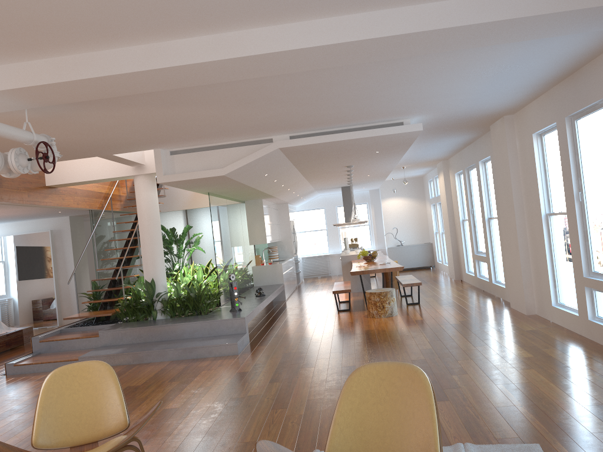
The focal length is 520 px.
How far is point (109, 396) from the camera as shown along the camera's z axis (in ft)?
11.0

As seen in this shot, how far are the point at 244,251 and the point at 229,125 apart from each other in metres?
5.39

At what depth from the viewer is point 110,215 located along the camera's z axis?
34.0 feet

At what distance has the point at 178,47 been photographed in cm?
348

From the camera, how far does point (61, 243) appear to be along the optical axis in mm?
11403

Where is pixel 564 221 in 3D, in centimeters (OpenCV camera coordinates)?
(300, -5, 596)

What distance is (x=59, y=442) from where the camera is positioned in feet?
10.3

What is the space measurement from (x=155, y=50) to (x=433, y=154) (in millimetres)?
7823

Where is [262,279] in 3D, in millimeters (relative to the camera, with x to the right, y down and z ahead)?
(-861, 1184, 11477)

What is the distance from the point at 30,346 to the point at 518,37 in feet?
28.9

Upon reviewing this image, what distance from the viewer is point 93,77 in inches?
139

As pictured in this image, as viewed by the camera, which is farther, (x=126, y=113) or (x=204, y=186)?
(x=204, y=186)

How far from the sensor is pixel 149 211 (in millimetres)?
7918

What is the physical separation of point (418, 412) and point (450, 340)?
387cm

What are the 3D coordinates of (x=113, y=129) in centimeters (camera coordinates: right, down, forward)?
(-195, -100, 542)

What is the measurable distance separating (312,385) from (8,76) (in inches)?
139

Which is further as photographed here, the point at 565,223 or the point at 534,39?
the point at 565,223

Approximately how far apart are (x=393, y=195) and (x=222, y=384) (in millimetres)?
11355

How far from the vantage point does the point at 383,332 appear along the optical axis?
690 cm

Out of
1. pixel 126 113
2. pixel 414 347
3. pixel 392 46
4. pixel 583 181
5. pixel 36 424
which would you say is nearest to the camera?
pixel 36 424

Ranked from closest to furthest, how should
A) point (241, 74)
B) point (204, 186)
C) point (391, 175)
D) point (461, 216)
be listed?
point (241, 74)
point (204, 186)
point (461, 216)
point (391, 175)

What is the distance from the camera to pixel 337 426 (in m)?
2.50

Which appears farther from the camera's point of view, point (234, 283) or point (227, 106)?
point (234, 283)
